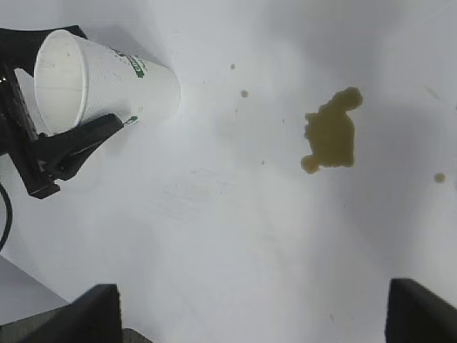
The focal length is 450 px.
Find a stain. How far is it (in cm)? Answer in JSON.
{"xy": [330, 128], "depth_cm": 34.9}
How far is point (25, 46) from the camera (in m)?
0.386
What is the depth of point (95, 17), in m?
0.541
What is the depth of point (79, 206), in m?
0.584
